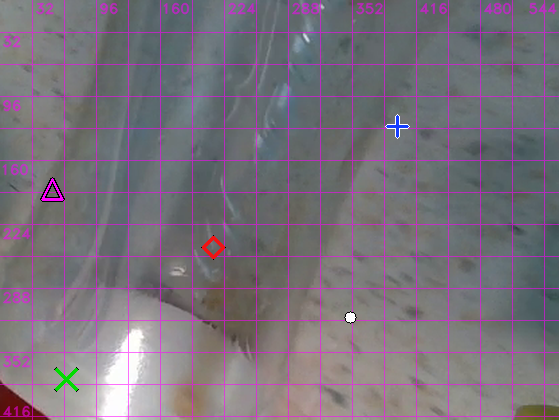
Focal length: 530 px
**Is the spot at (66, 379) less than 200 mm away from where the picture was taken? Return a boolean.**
True

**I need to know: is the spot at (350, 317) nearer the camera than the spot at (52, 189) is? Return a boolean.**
True

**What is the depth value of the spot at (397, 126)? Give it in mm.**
The spot at (397, 126) sits about 120 mm away.

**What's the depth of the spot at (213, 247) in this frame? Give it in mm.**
I'd estimate 138 mm.

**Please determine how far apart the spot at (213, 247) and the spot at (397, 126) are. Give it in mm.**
About 55 mm apart.

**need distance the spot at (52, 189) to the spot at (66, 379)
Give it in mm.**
Roughly 87 mm in a straight line.

